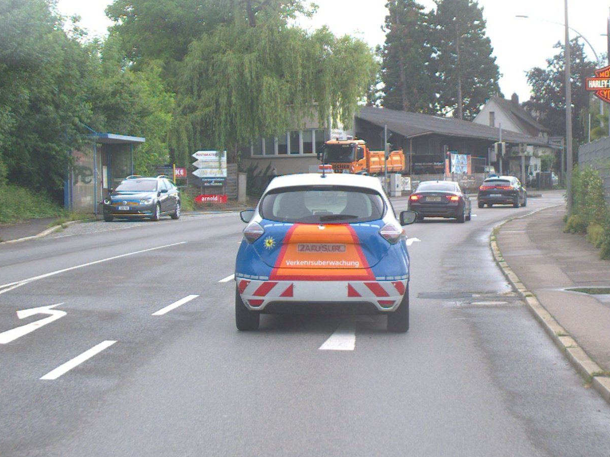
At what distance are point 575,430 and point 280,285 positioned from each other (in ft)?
18.4

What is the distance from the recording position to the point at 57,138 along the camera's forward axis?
194 feet

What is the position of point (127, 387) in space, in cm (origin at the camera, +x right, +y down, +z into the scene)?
(-127, 113, 1239)

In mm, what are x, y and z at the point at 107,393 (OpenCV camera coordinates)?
(-1374, 1143, 12025)

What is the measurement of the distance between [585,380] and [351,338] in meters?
3.41

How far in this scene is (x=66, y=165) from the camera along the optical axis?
196 ft

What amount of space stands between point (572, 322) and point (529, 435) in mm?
7122

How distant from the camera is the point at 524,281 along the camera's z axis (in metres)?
23.9

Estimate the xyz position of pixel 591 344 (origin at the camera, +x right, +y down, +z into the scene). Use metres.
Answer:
(2.47, 1.00, 14.95)

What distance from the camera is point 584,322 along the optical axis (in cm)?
1728

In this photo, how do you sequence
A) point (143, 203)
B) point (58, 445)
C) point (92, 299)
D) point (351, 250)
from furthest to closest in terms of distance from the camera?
point (143, 203) > point (92, 299) > point (351, 250) > point (58, 445)

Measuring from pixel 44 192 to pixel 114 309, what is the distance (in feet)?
126

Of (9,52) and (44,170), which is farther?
(44,170)

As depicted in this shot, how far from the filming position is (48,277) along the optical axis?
25.4 metres

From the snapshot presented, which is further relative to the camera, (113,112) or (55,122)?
(113,112)

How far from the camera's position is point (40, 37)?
4958 centimetres

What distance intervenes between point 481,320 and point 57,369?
6460 millimetres

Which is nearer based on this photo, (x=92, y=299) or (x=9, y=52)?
(x=92, y=299)

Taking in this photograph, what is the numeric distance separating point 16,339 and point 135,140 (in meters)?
49.7

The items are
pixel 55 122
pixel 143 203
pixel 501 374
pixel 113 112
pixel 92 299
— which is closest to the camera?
pixel 501 374

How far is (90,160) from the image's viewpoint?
60.3m

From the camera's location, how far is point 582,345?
15.0 meters

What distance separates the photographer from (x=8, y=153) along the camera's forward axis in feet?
169
